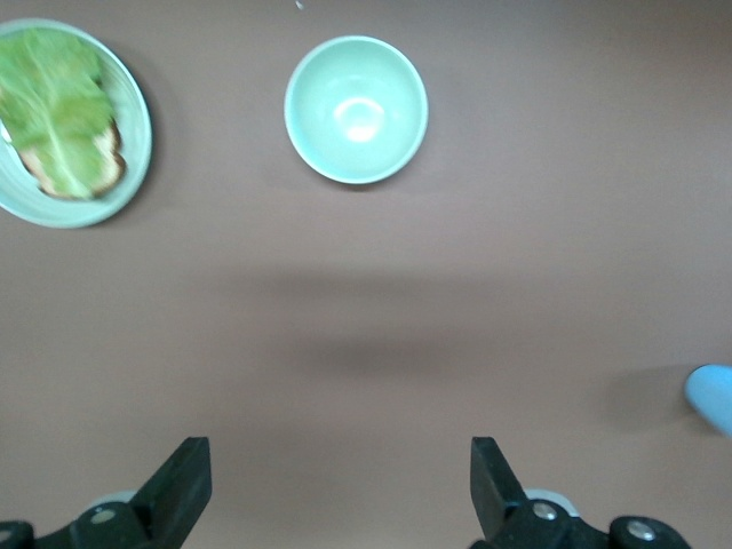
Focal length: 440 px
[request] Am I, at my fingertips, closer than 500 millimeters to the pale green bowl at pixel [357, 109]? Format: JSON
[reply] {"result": true}
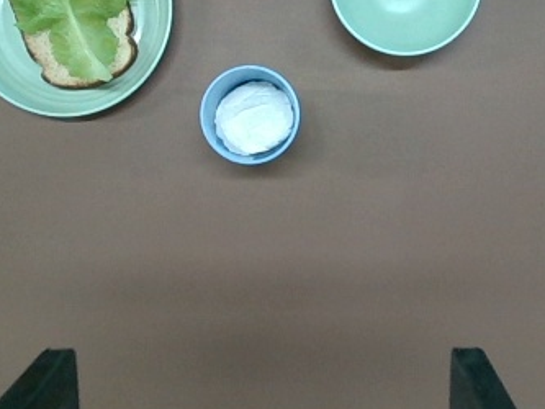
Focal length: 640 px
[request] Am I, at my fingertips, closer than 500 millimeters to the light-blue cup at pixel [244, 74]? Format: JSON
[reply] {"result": true}
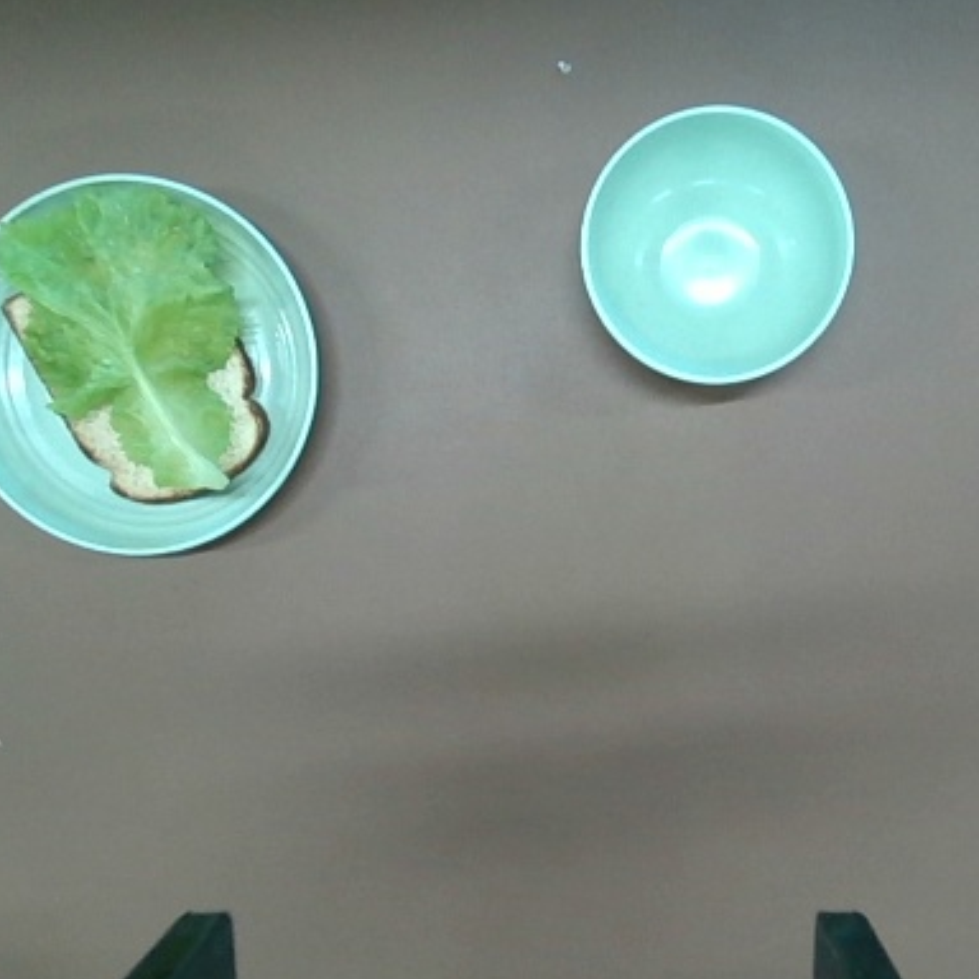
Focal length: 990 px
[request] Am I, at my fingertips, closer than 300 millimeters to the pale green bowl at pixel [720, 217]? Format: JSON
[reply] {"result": false}
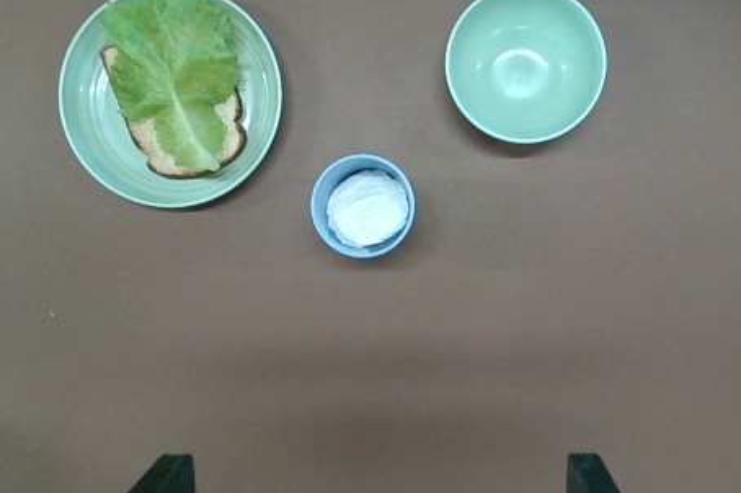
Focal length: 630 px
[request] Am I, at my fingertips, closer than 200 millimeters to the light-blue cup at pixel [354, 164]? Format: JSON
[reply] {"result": false}
